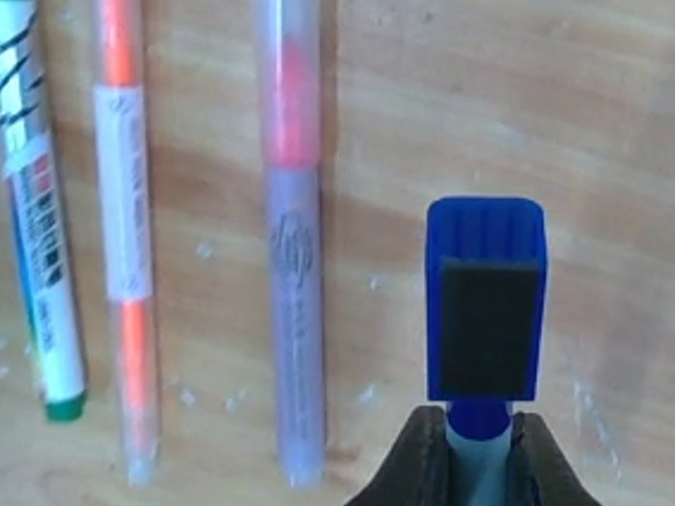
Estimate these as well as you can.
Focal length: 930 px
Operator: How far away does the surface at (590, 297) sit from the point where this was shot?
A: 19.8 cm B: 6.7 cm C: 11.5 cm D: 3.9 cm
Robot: A
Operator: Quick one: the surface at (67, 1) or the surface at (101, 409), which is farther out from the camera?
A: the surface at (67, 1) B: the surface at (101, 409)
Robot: B
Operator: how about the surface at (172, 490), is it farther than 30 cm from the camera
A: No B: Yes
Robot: A
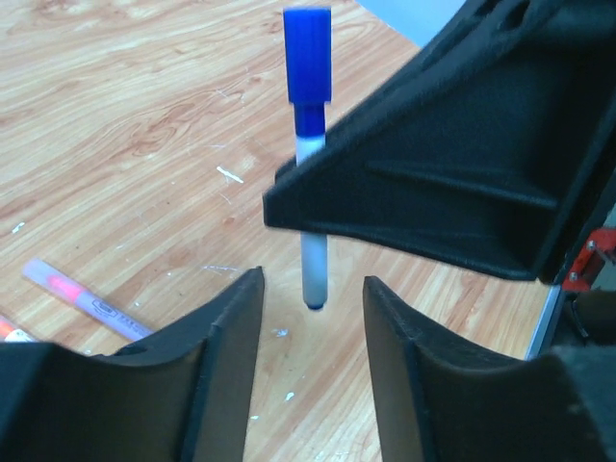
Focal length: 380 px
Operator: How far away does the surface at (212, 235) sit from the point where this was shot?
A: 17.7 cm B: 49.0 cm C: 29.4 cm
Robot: C
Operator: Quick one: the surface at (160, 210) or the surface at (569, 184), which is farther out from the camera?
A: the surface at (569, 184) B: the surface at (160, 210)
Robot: B
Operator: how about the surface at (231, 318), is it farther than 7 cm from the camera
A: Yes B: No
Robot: A
